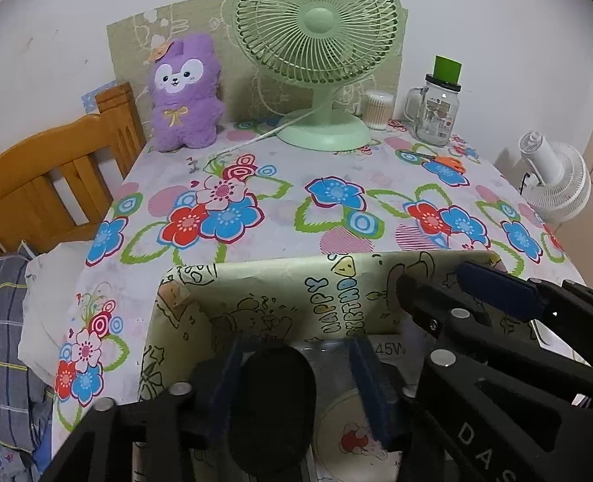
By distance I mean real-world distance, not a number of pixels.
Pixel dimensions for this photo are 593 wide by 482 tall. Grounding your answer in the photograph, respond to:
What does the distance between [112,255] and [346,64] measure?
37.2 cm

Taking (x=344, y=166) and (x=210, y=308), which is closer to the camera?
(x=210, y=308)

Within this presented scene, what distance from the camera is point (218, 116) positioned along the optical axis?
41.9 centimetres

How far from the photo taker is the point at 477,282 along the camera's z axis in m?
0.12

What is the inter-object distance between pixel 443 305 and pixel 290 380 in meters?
0.08

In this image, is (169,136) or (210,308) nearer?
(210,308)

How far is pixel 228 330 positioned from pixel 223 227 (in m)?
0.15

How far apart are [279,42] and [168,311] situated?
32.5cm

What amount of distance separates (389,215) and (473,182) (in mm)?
223

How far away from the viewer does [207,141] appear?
0.43 metres

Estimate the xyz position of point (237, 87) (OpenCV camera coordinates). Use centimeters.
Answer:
(-11.7, -31.1, 46.7)

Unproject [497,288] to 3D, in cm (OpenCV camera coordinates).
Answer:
(10.2, 2.1, 10.5)

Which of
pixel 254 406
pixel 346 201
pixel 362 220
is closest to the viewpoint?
pixel 254 406

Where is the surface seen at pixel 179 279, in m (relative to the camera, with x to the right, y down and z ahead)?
(-0.057, 0.018, 0.121)

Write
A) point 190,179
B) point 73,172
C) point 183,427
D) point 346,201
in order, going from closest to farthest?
point 183,427
point 346,201
point 190,179
point 73,172

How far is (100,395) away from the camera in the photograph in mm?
151

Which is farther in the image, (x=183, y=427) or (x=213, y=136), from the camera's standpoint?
(x=213, y=136)

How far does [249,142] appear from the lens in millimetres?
435

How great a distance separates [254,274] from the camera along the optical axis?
126 millimetres

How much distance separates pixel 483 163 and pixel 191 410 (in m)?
0.61

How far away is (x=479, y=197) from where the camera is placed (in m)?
0.35

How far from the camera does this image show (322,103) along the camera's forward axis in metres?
0.41

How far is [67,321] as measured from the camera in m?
0.19
